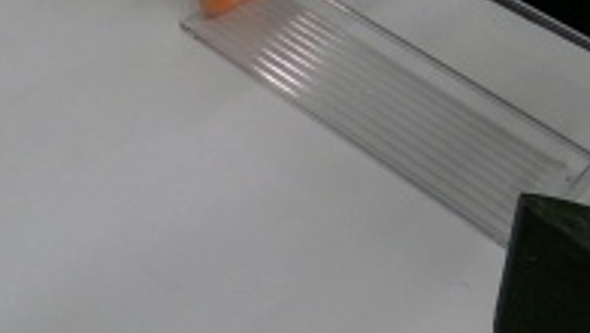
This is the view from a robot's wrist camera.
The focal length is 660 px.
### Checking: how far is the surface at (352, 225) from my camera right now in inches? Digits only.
13.9

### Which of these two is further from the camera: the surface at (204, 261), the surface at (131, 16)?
surface at (131, 16)

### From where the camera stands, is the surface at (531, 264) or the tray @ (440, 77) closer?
surface at (531, 264)

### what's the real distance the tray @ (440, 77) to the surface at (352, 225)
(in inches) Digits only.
3.4

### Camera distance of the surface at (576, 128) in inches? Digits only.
18.5

